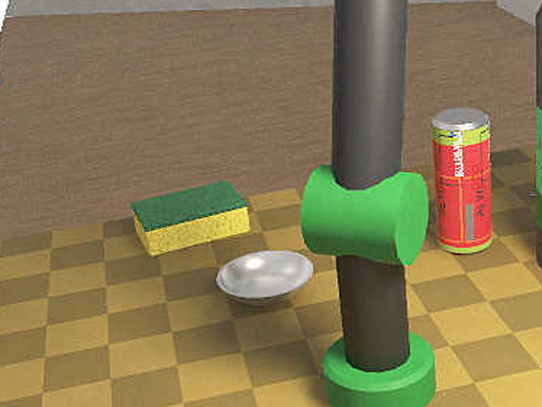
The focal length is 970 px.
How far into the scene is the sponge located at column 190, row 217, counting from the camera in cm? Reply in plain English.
Somewhere near 99.9 centimetres.
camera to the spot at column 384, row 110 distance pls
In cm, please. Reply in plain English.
64.4 centimetres, roughly.
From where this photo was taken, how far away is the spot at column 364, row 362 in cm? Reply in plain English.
About 70.6 centimetres from the camera.
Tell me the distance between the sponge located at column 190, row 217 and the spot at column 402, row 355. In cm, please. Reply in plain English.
Roughly 35.4 centimetres.
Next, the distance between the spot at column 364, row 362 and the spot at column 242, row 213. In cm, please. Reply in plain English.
~34.2 centimetres
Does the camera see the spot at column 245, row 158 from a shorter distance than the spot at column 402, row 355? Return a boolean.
False
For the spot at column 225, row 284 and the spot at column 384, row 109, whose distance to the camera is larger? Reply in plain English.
the spot at column 225, row 284
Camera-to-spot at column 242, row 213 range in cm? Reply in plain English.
101.7 centimetres from the camera.
